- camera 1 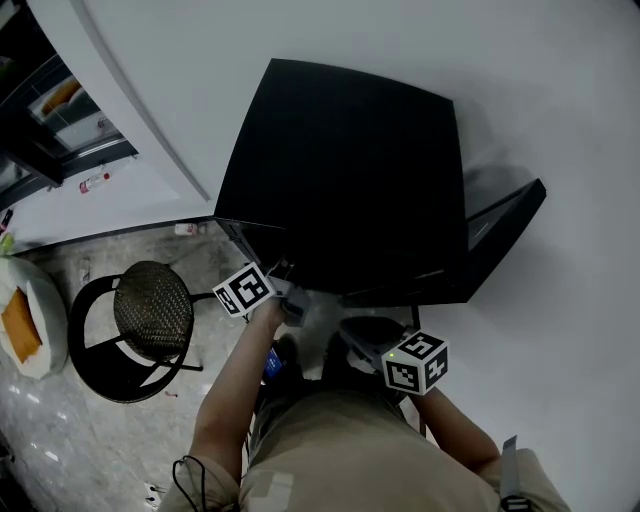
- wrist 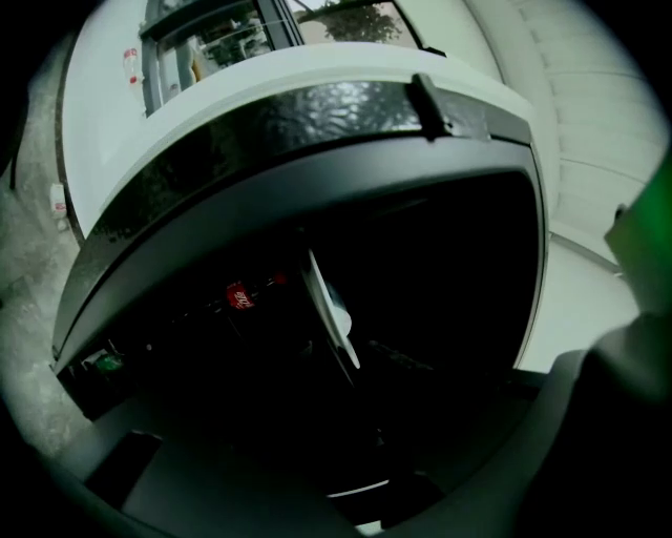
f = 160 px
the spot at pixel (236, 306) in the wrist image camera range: 211 mm
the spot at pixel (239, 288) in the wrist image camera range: 205 mm
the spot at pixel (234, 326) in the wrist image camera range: 271 mm
